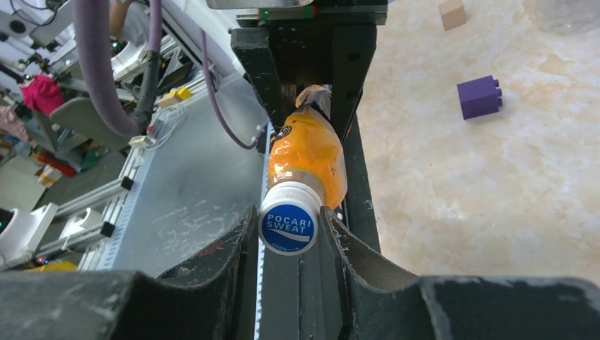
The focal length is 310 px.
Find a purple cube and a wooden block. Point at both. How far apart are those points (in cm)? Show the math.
Purple cube: pixel (480, 92), depth ≈ 35.0 cm
Wooden block: pixel (453, 24), depth ≈ 47.4 cm
Gap across the image ≈ 14.3 cm
Depth gap = 47.4 − 35.0 = 12.4 cm
Straight-line distance = √(gap across the image² + depth gap²) = √(14.3² + 12.4²) = 18.9 cm
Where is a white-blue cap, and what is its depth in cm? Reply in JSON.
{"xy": [288, 216], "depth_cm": 13.2}
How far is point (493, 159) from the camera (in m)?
0.333
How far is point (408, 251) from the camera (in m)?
0.325
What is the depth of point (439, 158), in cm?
36.7
